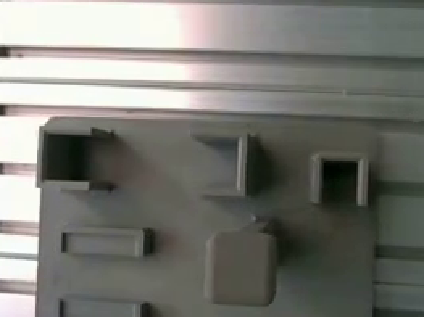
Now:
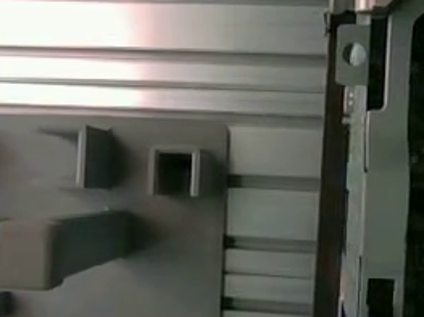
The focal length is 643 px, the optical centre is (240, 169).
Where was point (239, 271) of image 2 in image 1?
[390, 281]
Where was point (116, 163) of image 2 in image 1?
[262, 170]
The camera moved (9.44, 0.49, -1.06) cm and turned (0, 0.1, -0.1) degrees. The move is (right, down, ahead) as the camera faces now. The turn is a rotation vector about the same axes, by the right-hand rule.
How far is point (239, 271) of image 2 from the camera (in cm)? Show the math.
Match in image 1: (390, 281)
Lens distortion: small
With the camera's turn undone = (390, 281) rotated by (0, -0.1, 0.1) degrees = (389, 281)
Shift in x = 389 - 239 = 150 px
Pixels from centre = 389 - 240 = 149 px
Depth = (focal length * move right - pixels from centre * move ahead) / shift = (643 * 9.44 - 149 * (-1.06)) / 150 = (6069.92 - (-157.94)) / 150 = 6227.86 / 150 = 41.5 cm
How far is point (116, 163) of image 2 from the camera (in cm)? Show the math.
Match in image 1: (262, 170)
Lens distortion: small
With the camera's turn undone = (262, 170) rotated by (0, -0.1, 0.1) degrees = (261, 170)
Shift in x = 261 - 116 = 145 px
Pixels from centre = 261 - 240 = 21 px
Depth = (focal length * move right - pixels from centre * move ahead) / shift = (643 * 9.44 - 21 * (-1.06)) / 145 = (6069.92 - (-22.26)) / 145 = 6092.18 / 145 = 42.0 cm
